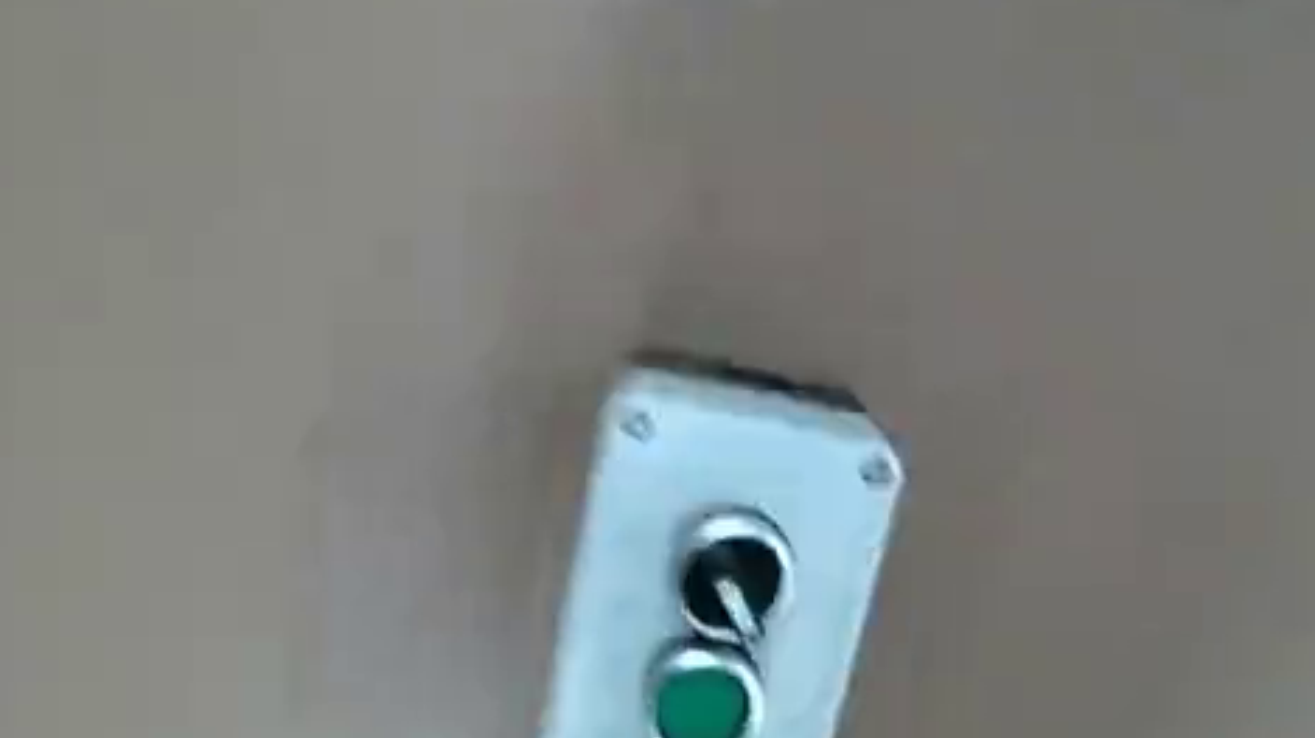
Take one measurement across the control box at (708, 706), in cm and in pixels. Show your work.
True span ≈ 7.1 cm
Edge pixels: (553, 672), (835, 734)
Span in the image = √((835 − 553)² + (734 − 672)²) = 289 px
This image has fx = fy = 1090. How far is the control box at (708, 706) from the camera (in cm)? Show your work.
Depth = focal length × true span / span in the image = 1090 × 7.1 / 289 = 26.8 cm
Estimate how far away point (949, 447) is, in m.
0.32
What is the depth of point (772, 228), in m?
0.30
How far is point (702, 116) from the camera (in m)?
0.30
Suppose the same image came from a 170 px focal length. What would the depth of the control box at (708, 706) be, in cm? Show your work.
Depth = focal length × true span / span in the image = 170 × 7.1 / 289 = 4.2 cm
